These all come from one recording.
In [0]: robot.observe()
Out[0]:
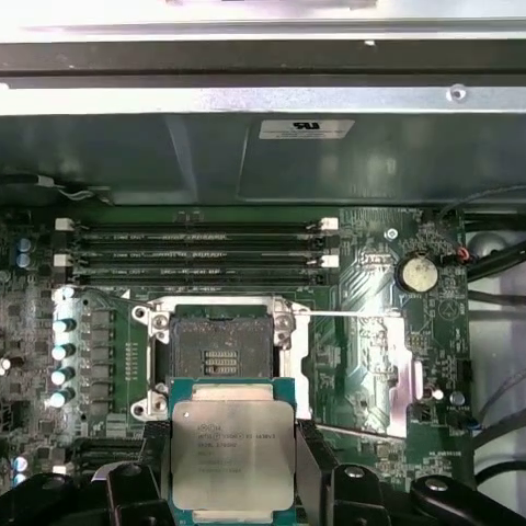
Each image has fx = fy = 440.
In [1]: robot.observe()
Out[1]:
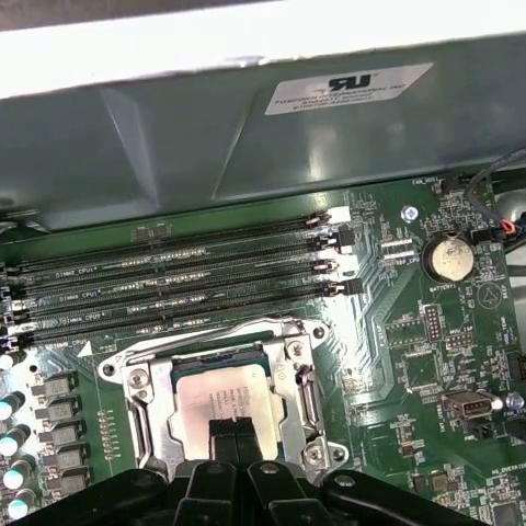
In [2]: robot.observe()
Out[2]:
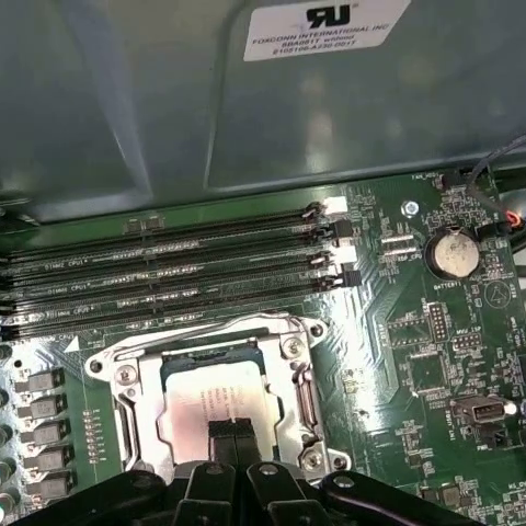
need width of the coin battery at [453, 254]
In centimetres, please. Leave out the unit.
2.3
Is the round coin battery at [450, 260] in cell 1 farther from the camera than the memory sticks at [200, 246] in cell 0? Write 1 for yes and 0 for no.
0
